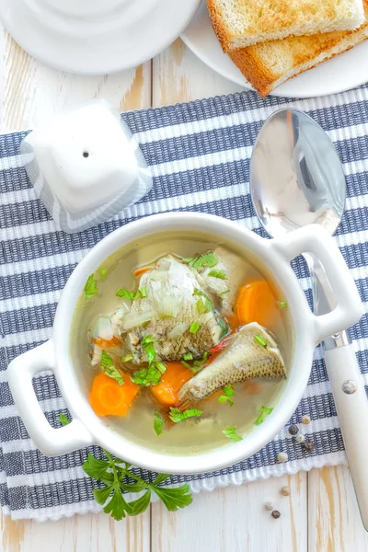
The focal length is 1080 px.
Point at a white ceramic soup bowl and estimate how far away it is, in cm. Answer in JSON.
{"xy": [297, 370], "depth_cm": 45.0}
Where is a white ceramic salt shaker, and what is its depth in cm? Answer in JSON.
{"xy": [86, 166], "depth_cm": 47.7}
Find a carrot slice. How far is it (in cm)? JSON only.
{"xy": [112, 396], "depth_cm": 46.3}
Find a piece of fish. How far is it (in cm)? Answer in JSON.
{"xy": [237, 364], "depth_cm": 46.4}
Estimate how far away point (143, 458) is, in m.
0.451
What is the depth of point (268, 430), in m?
0.446
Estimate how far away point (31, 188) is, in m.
0.509
